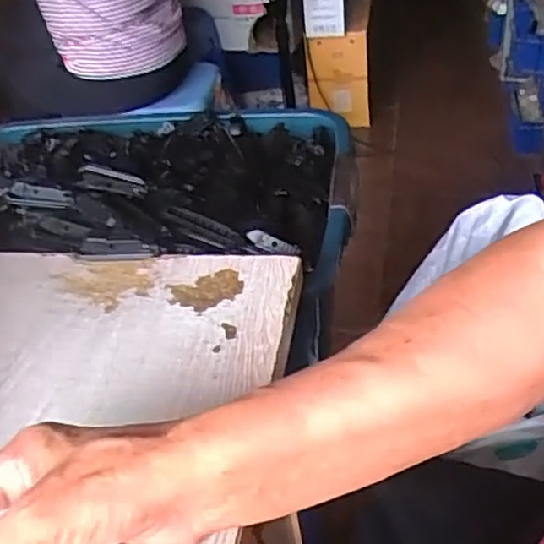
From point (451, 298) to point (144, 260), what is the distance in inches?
12.62

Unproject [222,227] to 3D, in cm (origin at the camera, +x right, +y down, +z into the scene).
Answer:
(-4.5, -4.1, 61.4)

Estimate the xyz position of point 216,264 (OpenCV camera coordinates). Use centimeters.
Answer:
(-4.7, -0.6, 56.7)

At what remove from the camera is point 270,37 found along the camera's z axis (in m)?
2.284

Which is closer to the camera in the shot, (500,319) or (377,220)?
(500,319)

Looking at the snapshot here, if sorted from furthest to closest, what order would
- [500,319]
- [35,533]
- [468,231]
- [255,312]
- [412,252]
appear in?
[412,252]
[468,231]
[255,312]
[500,319]
[35,533]

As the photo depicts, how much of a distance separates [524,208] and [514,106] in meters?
1.571

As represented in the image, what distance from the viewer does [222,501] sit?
0.304 metres

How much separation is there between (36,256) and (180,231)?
131 mm

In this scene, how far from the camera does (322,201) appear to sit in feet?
2.390

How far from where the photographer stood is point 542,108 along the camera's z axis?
206.4 centimetres

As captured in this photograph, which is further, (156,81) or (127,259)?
(156,81)

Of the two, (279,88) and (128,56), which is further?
(279,88)

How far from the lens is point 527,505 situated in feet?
2.076

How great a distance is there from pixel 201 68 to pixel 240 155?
1016 mm

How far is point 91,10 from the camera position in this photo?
144.0 centimetres

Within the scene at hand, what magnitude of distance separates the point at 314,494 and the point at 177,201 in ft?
1.228

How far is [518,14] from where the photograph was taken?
2.116 metres

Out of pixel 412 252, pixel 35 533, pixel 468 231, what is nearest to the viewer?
pixel 35 533

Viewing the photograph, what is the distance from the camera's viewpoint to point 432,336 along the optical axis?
0.323 metres

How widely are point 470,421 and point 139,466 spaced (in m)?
0.166

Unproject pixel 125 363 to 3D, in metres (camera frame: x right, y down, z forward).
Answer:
(-0.106, 0.067, 0.485)

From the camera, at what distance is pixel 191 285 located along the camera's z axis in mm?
546
